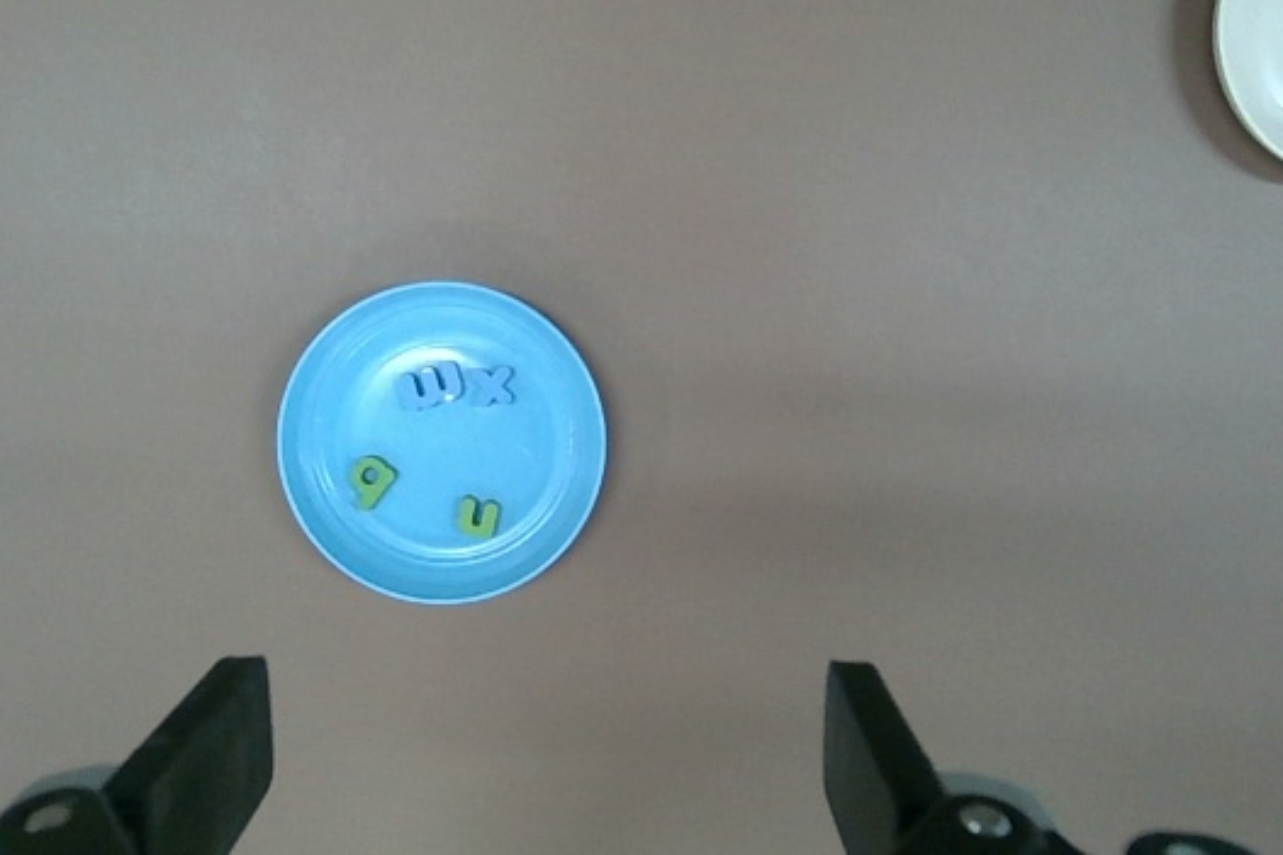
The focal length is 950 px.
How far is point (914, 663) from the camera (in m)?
0.630
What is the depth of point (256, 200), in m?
0.580
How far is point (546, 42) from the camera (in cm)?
58.2
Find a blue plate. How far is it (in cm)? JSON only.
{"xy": [439, 410], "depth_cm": 59.3}
